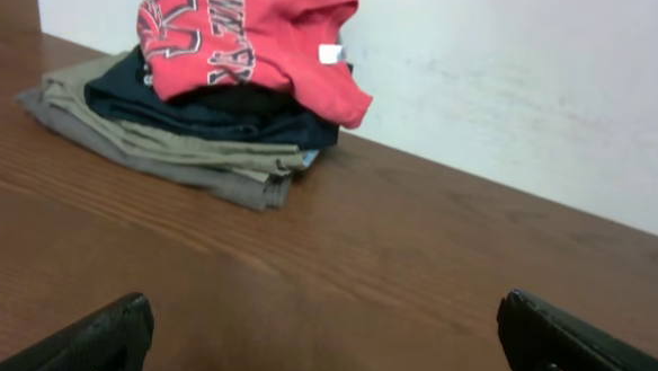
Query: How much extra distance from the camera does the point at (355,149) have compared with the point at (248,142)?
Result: The camera's distance to the point at (355,149) is greater than its distance to the point at (248,142) by 17.7 centimeters.
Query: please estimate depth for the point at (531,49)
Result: The distance between the lens and the point at (531,49) is 51.5 centimeters.
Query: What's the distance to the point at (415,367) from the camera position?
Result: The scene depth at the point at (415,367) is 28.4 centimeters.
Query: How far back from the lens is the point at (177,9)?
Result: The image puts the point at (177,9) at a depth of 39.1 centimeters.
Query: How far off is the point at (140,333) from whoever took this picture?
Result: In this image, the depth of the point at (140,333) is roughly 8.9 centimeters.
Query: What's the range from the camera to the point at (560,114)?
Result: The point at (560,114) appears at a camera distance of 55.3 centimeters.
